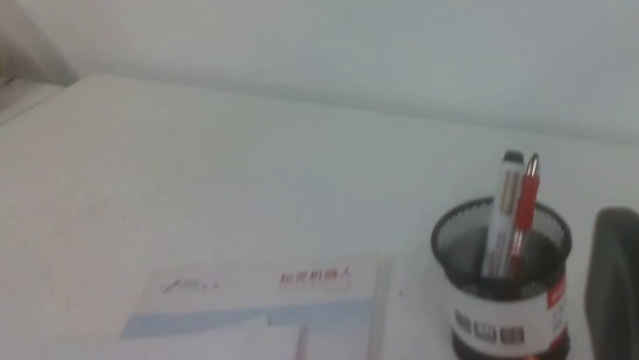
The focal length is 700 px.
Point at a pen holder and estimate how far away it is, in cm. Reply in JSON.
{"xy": [508, 319], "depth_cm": 45.3}
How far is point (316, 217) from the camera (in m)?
0.726
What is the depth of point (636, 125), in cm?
73.5
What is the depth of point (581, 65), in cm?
73.0
